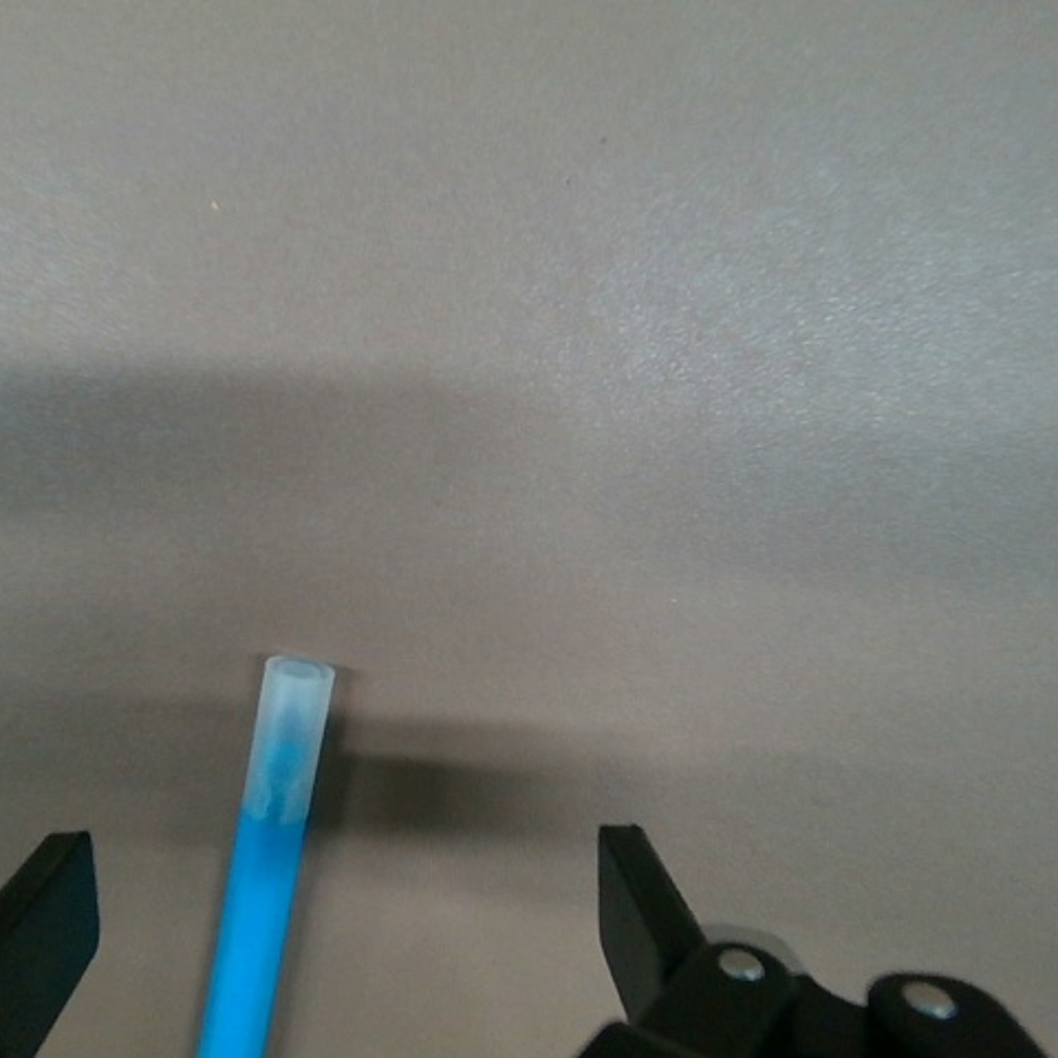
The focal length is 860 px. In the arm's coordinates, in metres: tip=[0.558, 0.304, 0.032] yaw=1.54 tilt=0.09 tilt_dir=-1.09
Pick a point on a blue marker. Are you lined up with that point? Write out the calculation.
Blue marker: at (294, 706)
Spot straight below the gripper: (367, 768)
Error right in the image ≈ -0.016 m
Error up in the image ≈ 0.017 m
Image right, in the arm's axes = (cos(yaw), sin(yaw)) = (cos(1.54), sin(1.54)) = (0.031, 1.000)
Image up, in the arm's axes = (-sin(yaw), cos(yaw)) = (-1.000, 0.031)
Move = error right · image right + error up · image up = -0.016 · (0.031, 1.000) + 0.017 · (-1.000, 0.031) = (-0.017, -0.015) m
Target = tip + move = (0.558, 0.304) + (-0.017, -0.015) = (0.541, 0.289) m
Length of the move = √((-0.017)² + (-0.015)²) = 0.023 m
Lined up (within 0.02 m)? 0.023 ≥ 0.02, so no
